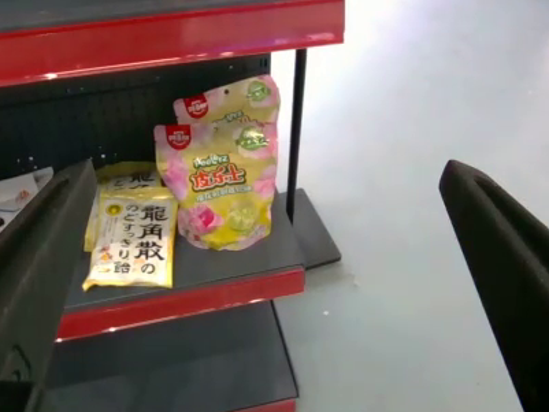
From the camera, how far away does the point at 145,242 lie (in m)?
0.680

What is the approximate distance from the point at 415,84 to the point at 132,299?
1671 millimetres

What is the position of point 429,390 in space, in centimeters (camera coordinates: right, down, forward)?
(36.7, 44.2, 113.0)

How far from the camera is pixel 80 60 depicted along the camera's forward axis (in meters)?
0.346

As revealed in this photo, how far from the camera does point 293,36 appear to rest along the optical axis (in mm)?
385

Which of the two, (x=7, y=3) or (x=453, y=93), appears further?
(x=453, y=93)

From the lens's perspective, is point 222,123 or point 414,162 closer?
point 222,123

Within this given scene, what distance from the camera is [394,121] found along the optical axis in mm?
1800

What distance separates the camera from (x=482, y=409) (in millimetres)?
1115

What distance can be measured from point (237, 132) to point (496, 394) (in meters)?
0.960

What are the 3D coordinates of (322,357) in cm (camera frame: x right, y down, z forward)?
(11.6, 37.6, 114.2)

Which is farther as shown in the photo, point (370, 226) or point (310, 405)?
point (370, 226)

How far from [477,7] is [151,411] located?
2.475m

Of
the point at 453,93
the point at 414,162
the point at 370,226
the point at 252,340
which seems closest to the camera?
the point at 252,340

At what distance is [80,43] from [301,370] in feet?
3.146

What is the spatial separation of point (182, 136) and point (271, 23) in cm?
27.2

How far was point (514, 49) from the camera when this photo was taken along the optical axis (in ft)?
7.178

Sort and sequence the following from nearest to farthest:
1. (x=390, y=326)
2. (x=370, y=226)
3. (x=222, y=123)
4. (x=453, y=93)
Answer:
(x=222, y=123), (x=390, y=326), (x=370, y=226), (x=453, y=93)

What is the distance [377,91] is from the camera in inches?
74.92

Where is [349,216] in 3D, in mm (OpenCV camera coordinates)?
(236, 34, 1461)

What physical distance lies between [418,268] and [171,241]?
2.914 ft

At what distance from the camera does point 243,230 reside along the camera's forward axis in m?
0.691

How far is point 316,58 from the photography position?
6.632 ft
